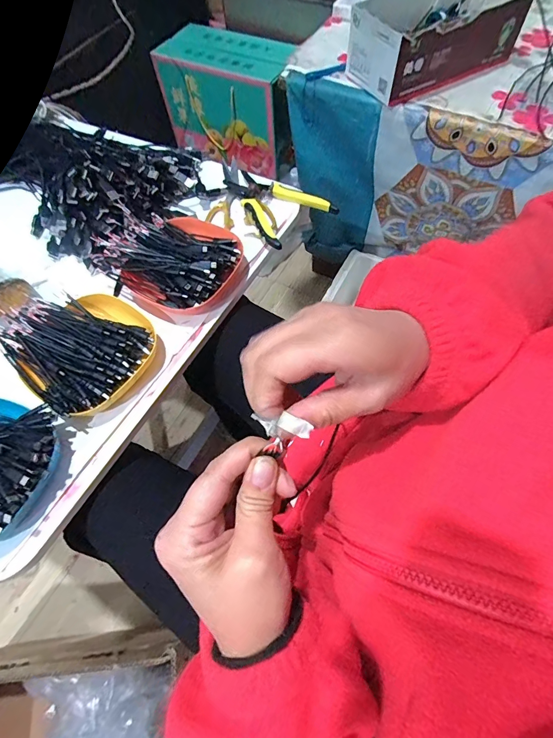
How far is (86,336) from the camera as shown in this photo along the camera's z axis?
420 millimetres

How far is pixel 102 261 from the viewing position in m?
0.487

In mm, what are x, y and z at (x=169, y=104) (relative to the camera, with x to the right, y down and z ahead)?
(-268, -664, 959)

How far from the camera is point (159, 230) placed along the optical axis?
493 mm

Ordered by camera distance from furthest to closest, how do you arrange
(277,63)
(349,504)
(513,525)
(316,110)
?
(277,63) → (316,110) → (349,504) → (513,525)

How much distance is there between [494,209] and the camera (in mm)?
669

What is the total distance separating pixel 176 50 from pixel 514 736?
1138 millimetres

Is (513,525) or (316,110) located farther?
(316,110)

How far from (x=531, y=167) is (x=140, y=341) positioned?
24.87 inches

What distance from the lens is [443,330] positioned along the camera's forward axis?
0.784ft

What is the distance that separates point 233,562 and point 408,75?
0.701 meters

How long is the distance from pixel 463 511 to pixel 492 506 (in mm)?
14

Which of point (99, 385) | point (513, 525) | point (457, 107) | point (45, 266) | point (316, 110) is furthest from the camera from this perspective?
point (316, 110)

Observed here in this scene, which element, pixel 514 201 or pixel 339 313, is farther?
pixel 514 201

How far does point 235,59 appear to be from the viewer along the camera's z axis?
840mm

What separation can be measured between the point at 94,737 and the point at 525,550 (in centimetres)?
60.8

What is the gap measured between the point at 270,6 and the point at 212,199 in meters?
0.624

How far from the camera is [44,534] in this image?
0.367m

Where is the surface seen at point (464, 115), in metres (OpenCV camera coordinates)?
(0.289, -0.390, 0.587)

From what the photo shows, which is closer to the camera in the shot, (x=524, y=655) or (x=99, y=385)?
(x=524, y=655)

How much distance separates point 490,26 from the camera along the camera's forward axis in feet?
1.912

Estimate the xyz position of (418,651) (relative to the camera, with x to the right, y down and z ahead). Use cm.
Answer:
(6.4, 12.8, 17.3)

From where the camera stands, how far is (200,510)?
20.1 centimetres
